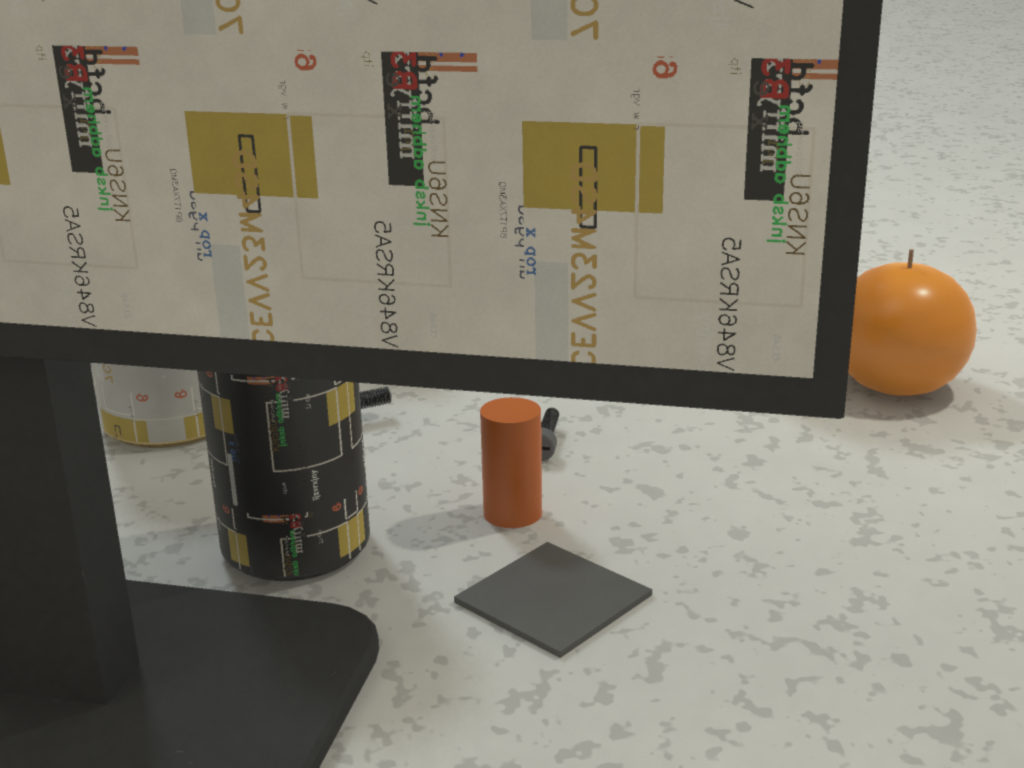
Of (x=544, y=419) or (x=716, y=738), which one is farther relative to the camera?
(x=544, y=419)

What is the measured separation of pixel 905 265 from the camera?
0.697 metres

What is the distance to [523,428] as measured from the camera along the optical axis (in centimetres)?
56.9

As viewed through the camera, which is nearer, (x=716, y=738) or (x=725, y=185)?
(x=725, y=185)

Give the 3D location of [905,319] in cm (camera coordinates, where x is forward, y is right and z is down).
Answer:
(67.1, 20.4, -3.3)

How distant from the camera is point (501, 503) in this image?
1.916ft

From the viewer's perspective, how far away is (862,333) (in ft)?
2.241

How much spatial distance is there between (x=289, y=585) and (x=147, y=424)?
15.9 cm

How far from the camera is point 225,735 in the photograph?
0.444m

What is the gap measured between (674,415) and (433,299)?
357 millimetres

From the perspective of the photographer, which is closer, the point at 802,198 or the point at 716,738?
the point at 802,198

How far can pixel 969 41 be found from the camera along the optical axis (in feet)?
5.781

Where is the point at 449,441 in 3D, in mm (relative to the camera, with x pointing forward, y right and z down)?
(671, -32, 30)

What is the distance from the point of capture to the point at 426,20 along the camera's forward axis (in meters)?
0.326

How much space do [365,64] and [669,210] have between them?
0.286 ft

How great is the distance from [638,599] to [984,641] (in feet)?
0.443

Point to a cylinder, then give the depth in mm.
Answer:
(511, 462), 575 mm

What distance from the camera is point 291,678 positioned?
47.3cm
